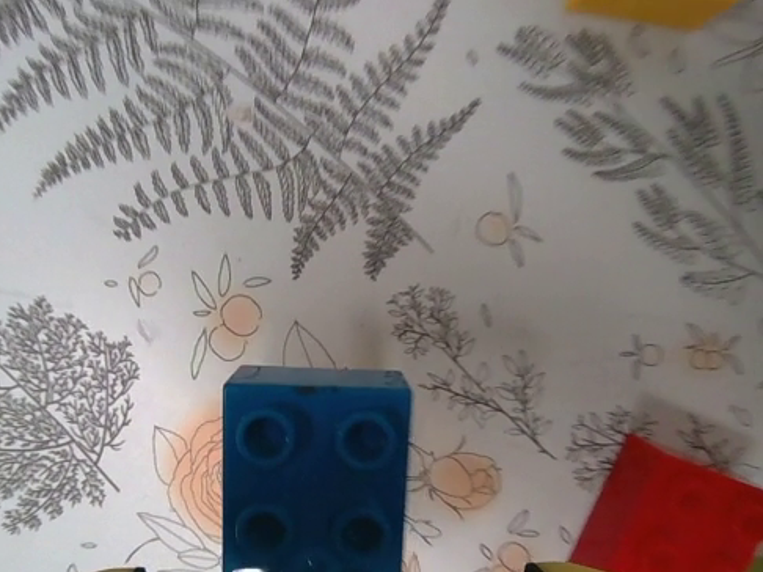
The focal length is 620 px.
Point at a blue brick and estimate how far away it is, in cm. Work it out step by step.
Position in the image: (314, 464)
Endpoints: (223, 543), (400, 550)
Size in pixels = sqrt((400 - 223)^2 + (550 - 543)^2) = 177 px
Physical size: about 3.0 cm
Distance from the camera = focal length * physical size / size in pixels = 620 * 3.0 / 177 = 10.5 cm
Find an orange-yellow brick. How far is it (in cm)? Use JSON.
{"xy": [666, 8], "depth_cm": 13.5}
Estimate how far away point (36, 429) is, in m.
0.162
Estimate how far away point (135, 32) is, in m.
0.146
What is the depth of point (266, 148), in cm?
15.0
